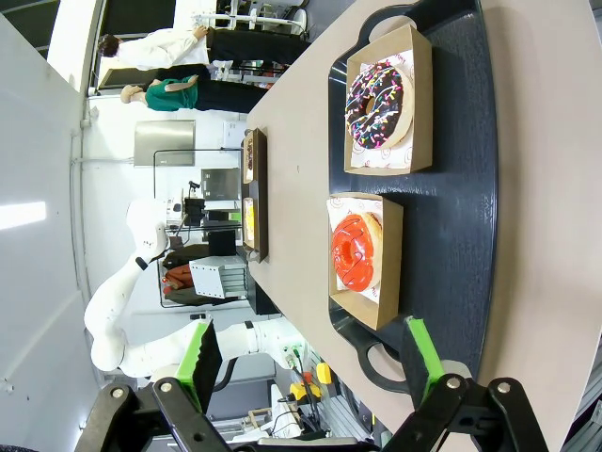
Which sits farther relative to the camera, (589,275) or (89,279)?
(89,279)

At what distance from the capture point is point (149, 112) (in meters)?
3.934

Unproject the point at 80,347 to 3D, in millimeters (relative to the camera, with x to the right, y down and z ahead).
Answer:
(-2622, 1337, 3294)

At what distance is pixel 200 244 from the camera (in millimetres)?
4135

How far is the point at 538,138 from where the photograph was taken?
0.198 meters

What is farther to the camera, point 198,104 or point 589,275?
point 198,104

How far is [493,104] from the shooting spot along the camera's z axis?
8.66 inches

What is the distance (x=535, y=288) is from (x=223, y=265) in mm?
2125

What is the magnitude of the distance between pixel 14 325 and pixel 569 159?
10.300ft

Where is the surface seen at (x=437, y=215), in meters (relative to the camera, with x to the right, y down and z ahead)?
(0.129, -0.018, 0.306)

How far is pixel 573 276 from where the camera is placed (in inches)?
6.96

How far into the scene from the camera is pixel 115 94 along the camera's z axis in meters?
3.879

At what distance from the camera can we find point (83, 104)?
360.0cm

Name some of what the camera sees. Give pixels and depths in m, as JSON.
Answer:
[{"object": "red donut", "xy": [356, 252], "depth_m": 0.387}]

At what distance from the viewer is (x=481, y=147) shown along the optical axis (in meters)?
0.248

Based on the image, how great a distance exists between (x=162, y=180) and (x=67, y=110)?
60.31 inches

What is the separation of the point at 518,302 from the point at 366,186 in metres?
0.249

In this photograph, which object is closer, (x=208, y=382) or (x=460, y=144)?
(x=208, y=382)
